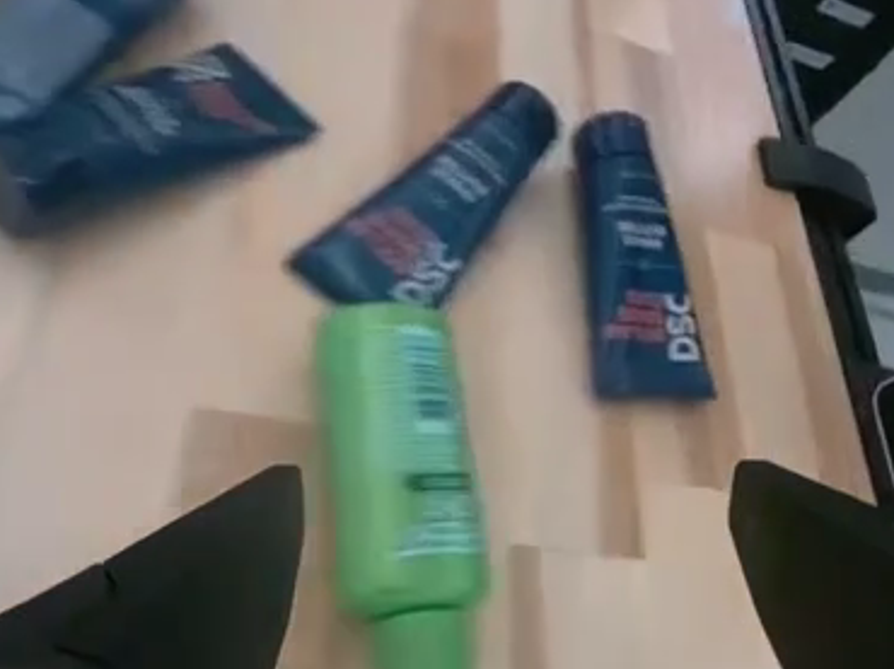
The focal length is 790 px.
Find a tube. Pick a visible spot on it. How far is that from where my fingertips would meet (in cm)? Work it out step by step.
Where the fingertips would meet: at (529, 488), depth ≈ 11.0 cm
Tube: at (421, 201), depth ≈ 24.8 cm
Forward = object depth - fingertip depth = 24.8 - 11.0 = 13.8 cm
Right of the fingertips ≈ -2.1 cm
Down from the fingertips ≈ -6.6 cm
Distance = √(forward² + right² + down²) = √(13.8² + (-2.1)² + (-6.6)²) = 15.4 cm
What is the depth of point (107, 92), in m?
0.220
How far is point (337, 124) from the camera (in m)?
0.276
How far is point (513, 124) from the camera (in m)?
0.269
